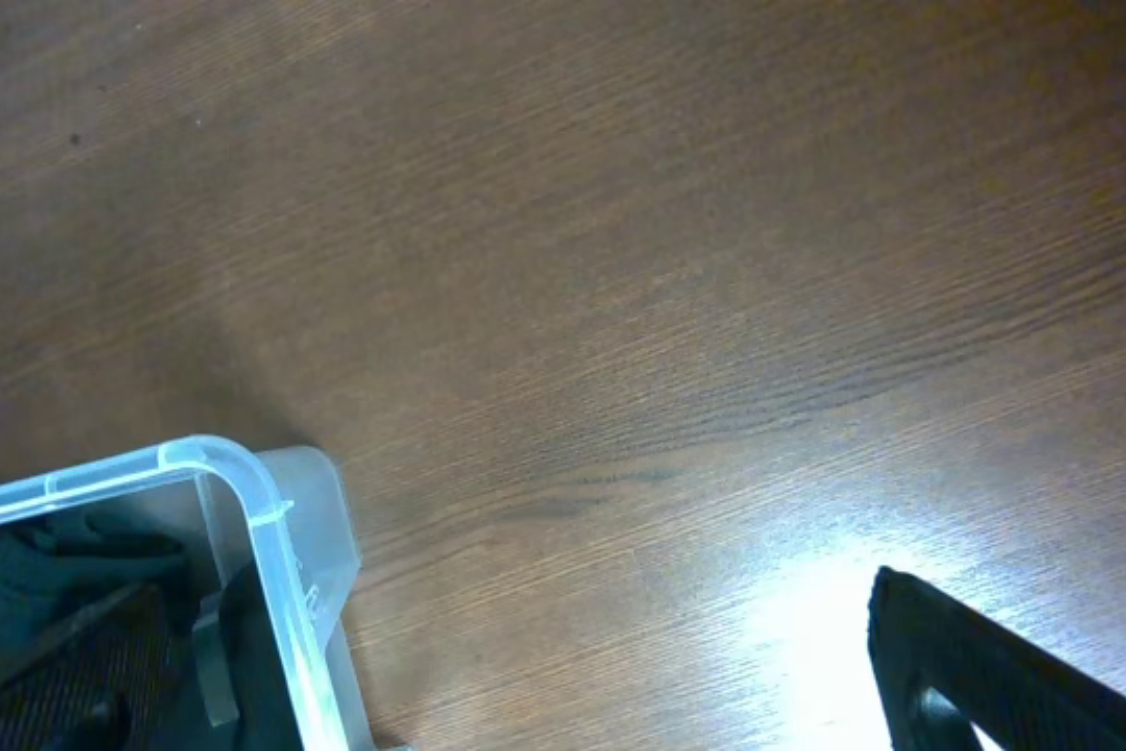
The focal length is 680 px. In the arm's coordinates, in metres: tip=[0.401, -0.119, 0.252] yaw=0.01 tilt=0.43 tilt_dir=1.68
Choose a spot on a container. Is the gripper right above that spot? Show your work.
Container: pixel (261, 499)
Spot straight below the gripper: (516, 438)
Error right in the picture ~ -0.087 m
Error up in the picture ~ -0.010 m
Picture right, in the arm's axes = (cos(yaw), sin(yaw)) = (cos(0.01), sin(0.01)) = (1.000, 0.010)
Picture up, in the arm's axes = (-sin(yaw), cos(yaw)) = (-0.010, 1.000)
Move = error right * picture right + error up * picture up = -0.087 * (1.000, 0.010) + (-0.010) * (-0.010, 1.000) = (-0.087, -0.011) m
Goal = tip + move = (0.401, -0.119) + (-0.087, -0.011) = (0.314, -0.130) m
Distance to move = sqrt((-0.087)**2 + (-0.011)**2) = 0.088 m
Lined up (within 0.02 m)? 0.088 >= 0.02, so no
